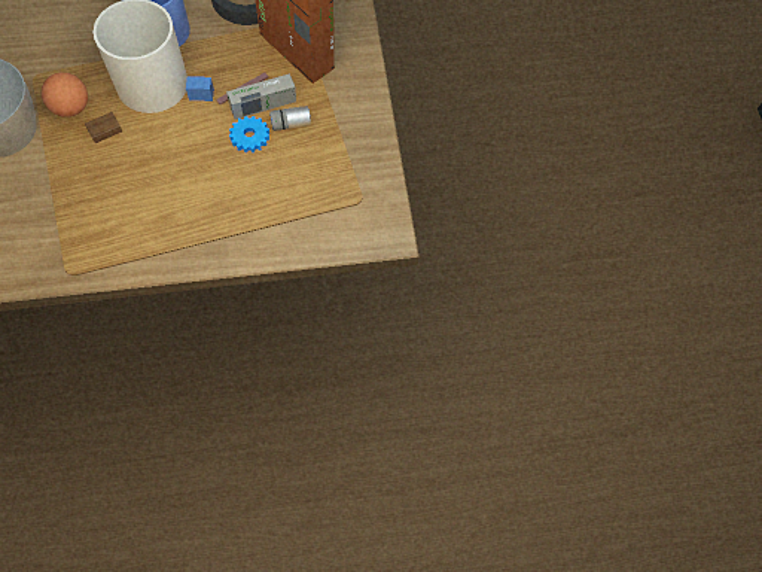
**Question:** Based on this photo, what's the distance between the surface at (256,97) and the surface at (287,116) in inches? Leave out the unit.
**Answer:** 1.9

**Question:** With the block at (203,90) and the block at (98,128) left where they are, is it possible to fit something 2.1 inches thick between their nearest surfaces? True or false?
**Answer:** True

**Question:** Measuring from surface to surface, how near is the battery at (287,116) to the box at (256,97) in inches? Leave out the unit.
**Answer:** 0.6

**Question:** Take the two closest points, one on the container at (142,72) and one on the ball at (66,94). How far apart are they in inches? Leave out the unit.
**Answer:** 1.3

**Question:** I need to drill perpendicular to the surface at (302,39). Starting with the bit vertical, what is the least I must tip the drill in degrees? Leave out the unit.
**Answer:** 90

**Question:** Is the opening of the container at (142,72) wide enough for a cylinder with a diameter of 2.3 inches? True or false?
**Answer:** True

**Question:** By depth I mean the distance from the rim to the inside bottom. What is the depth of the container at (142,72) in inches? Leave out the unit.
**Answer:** 3.9

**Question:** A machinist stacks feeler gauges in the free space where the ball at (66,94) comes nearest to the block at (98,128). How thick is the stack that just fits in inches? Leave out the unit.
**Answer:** 0.6

